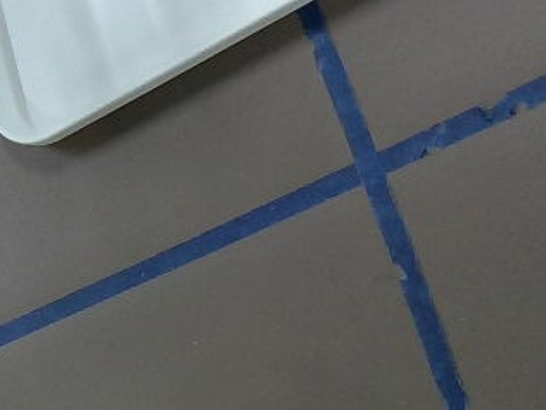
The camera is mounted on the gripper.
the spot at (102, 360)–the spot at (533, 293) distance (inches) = 8
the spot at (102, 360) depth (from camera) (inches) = 14
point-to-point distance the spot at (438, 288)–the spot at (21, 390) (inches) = 8
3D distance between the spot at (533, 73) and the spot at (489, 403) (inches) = 5
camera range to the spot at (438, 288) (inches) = 12
